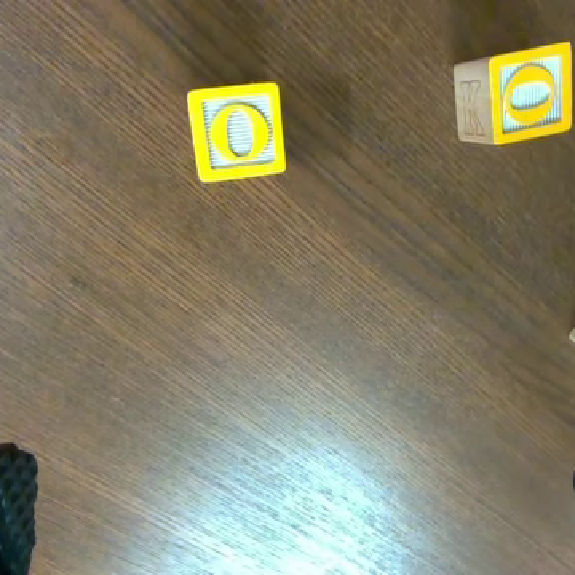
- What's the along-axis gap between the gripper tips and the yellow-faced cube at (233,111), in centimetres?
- 11 cm in the pointing direction.
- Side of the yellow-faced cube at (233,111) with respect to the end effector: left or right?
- I'd say left.
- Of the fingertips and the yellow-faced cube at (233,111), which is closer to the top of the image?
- The yellow-faced cube at (233,111) is closer to the top edge than the fingertips.
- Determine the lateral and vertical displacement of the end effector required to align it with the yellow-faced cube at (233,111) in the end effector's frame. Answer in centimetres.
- It's 2 cm to the left and 5 cm up.
